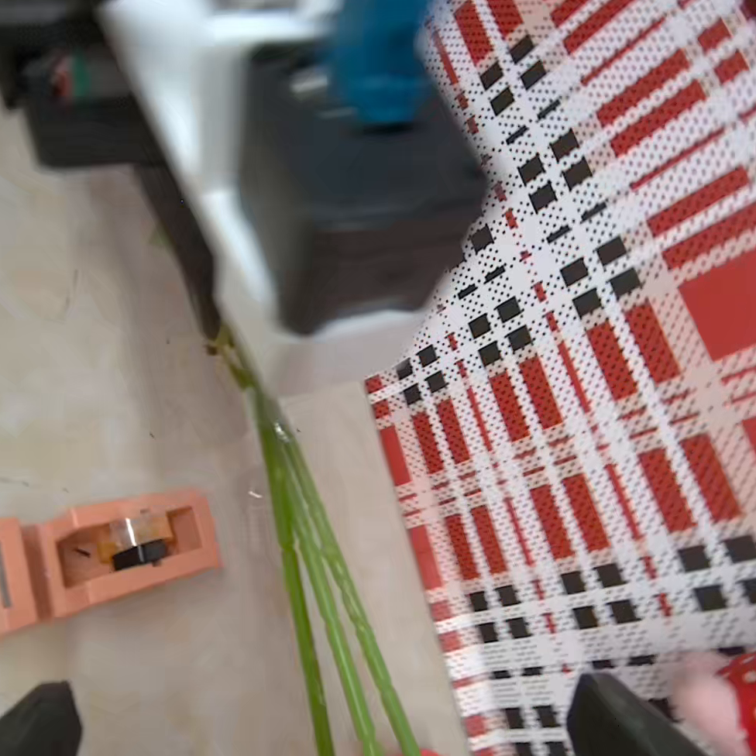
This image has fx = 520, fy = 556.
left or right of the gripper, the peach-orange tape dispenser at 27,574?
left
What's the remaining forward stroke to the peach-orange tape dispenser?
10.5 cm
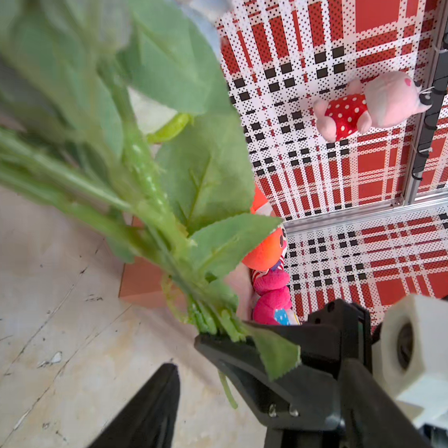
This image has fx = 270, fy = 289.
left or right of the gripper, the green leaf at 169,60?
left
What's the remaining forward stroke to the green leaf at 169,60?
1.0 cm
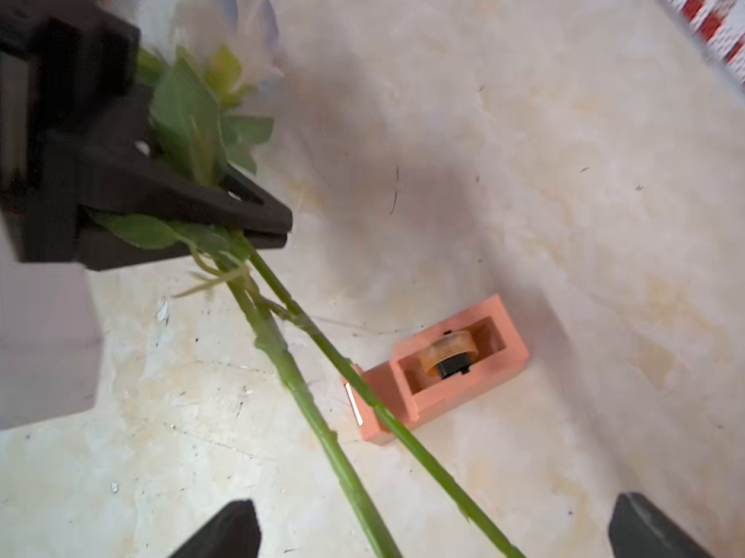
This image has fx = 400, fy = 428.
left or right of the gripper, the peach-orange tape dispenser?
right
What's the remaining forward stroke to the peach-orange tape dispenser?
15.0 cm
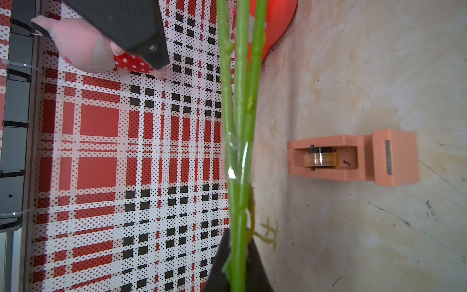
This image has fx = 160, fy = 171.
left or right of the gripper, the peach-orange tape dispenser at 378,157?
right
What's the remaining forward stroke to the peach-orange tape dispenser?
5.5 cm
